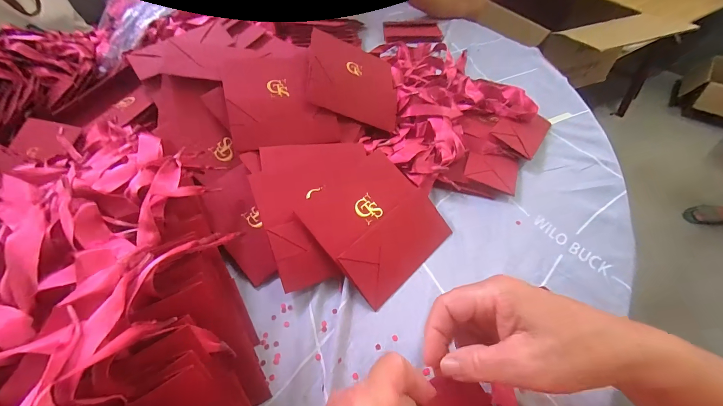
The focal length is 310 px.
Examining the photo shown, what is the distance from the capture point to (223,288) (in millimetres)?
263

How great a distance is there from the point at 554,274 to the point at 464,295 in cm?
19.1

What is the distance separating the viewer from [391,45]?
2.464 feet

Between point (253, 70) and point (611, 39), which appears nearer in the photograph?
point (253, 70)

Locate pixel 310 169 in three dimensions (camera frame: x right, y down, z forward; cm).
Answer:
(-6.4, -4.3, 38.9)

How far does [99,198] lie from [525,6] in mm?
1851

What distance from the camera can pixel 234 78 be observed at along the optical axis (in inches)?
16.60

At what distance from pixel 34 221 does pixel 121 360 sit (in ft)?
0.43

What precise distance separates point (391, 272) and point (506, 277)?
144 mm

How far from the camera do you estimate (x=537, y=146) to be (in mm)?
468

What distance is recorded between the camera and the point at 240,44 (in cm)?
47.0

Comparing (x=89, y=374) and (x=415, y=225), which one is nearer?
(x=89, y=374)

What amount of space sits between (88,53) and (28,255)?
2.004 feet

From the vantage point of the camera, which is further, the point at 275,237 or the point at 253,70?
the point at 253,70

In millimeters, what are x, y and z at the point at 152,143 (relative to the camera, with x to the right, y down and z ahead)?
(-222, -64, 327)

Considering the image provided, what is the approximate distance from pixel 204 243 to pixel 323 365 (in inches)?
6.22

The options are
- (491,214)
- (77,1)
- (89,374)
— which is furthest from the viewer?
(77,1)

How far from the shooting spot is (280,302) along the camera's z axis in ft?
1.08

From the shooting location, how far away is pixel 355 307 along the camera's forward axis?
1.060ft

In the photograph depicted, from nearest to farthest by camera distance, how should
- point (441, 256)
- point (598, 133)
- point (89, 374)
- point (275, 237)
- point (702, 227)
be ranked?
point (89, 374)
point (275, 237)
point (441, 256)
point (598, 133)
point (702, 227)

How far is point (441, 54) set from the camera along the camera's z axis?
0.69 meters

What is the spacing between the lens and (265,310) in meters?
0.33

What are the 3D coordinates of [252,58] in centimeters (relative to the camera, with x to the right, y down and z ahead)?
(-16.0, -21.3, 45.3)
